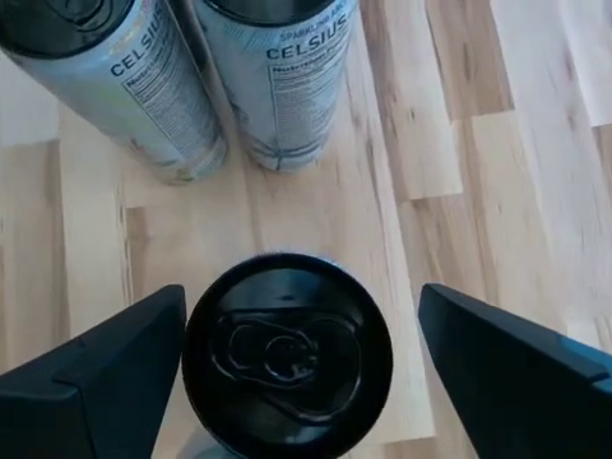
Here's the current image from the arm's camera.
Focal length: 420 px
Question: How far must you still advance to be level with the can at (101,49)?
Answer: 4.2 cm.

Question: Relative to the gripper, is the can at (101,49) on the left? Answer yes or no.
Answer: Yes.

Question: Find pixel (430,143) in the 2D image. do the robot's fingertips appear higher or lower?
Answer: Lower.

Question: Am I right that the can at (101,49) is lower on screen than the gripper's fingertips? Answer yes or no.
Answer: No.

